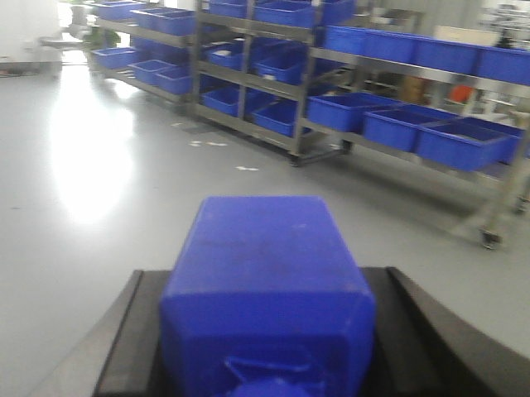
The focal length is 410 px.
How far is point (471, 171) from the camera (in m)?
2.17
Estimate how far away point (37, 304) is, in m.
1.49
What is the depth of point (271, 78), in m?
3.10
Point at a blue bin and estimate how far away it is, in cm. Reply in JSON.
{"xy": [267, 302], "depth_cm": 8.0}
